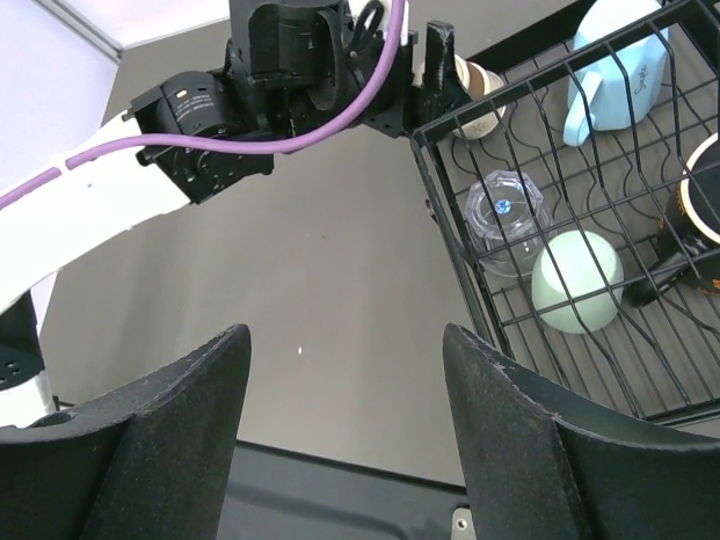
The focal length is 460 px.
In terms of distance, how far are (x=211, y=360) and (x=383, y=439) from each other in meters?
0.427

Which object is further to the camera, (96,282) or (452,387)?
(96,282)

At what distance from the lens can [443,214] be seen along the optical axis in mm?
279

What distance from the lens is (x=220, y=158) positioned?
311 mm

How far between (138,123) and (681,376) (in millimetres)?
477

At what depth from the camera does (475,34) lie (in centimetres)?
59.5

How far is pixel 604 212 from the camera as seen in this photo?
1.492 feet

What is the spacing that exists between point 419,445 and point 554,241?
25.5 centimetres

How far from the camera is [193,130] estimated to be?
290 mm

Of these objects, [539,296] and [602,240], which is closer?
[602,240]

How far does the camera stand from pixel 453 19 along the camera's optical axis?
0.617 metres

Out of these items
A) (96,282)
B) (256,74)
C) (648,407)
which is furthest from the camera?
(96,282)

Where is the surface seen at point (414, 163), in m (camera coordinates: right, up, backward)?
(0.069, 0.135, -0.578)

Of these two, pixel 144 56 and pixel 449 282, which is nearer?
pixel 449 282

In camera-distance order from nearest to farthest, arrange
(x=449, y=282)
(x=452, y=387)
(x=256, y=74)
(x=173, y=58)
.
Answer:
(x=452, y=387)
(x=256, y=74)
(x=449, y=282)
(x=173, y=58)

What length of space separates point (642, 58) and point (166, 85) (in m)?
0.387

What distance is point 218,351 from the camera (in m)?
0.114

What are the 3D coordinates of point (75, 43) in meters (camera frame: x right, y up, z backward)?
(-0.579, 0.462, -0.911)

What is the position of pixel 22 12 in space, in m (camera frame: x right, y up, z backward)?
(-0.621, 0.474, -0.824)

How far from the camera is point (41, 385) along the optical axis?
1.429ft

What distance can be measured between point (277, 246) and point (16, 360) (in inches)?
13.11

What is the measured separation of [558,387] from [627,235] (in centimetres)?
39.2

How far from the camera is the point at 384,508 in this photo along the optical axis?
47.3 centimetres
